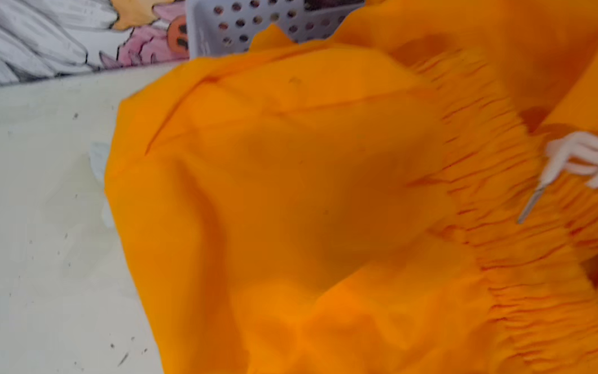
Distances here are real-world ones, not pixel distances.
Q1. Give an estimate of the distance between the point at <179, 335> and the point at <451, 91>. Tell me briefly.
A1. Just about 0.154m.

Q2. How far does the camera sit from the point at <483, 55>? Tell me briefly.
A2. That's 0.174m.

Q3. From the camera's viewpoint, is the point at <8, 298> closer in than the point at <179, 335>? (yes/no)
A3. no

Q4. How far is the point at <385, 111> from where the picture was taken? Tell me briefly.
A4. That's 0.148m.

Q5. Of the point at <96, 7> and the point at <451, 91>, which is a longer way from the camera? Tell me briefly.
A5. I think the point at <96, 7>.

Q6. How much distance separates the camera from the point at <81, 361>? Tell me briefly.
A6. 0.295m.

